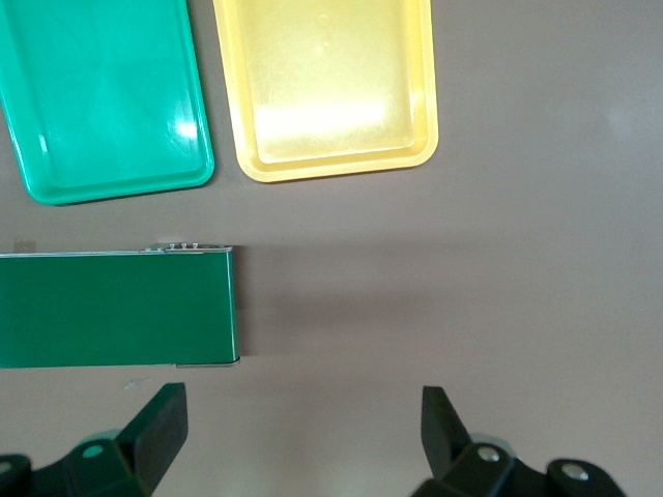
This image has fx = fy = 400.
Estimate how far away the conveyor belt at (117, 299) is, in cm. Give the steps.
Real size ≈ 14.9 cm
Opposite edges: (117, 252), (119, 364)
Size in the image = √((119 − 117)² + (364 − 252)²) = 112 px
Depth = focal length × real size / size in the image = 400 × 14.9 / 112 = 53.2 cm
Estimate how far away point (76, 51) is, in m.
0.51
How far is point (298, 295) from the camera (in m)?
0.58
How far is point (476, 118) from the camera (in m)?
0.54
